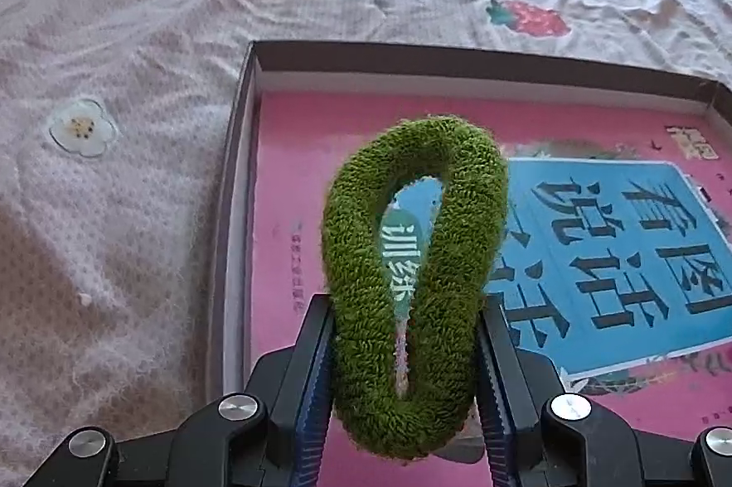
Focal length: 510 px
Measure the width of the fuzzy green hair scrunchie seen at 449,150 from the image. Report lengths in cm.
Answer: about 3.6 cm
Depth reading at the fuzzy green hair scrunchie seen at 449,150? Report lengths in cm.
Answer: about 13.2 cm
